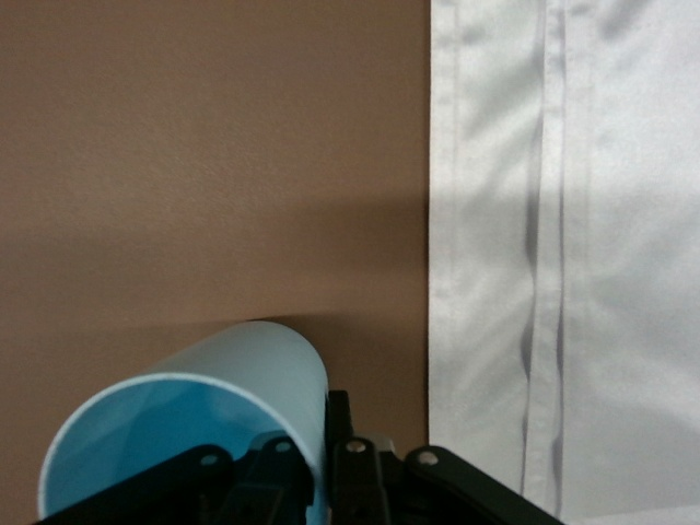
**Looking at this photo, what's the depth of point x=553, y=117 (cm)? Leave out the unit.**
16.9

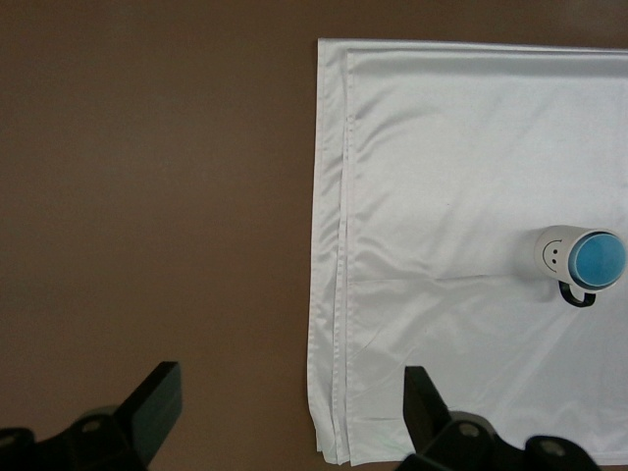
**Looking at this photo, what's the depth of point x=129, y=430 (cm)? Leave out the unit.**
11.3

